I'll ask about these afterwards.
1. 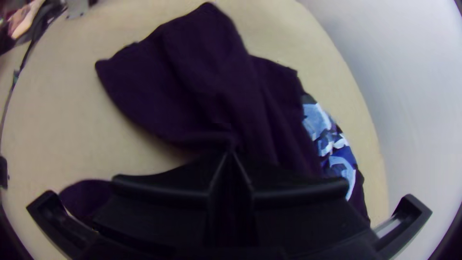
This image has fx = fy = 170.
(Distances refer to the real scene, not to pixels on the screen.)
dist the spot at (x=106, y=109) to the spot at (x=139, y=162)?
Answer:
approx. 2.6 inches
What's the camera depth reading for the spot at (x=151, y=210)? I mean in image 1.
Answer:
approx. 1.4 inches
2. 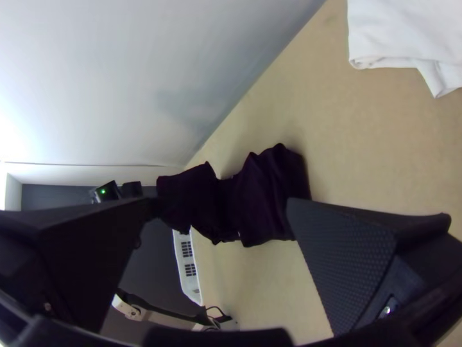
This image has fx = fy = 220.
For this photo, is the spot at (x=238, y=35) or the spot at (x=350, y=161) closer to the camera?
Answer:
the spot at (x=350, y=161)
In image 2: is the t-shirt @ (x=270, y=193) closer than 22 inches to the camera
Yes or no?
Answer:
yes
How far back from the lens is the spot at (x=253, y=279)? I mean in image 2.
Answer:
approx. 21.8 inches
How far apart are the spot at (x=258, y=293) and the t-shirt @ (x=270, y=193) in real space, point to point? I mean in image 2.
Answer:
approx. 12.0 inches
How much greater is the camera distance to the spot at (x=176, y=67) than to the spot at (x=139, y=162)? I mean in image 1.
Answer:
approx. 0.8 inches
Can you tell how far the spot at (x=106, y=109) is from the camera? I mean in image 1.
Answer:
approx. 5.4 inches
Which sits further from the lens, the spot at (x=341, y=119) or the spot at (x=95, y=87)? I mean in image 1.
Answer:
the spot at (x=341, y=119)
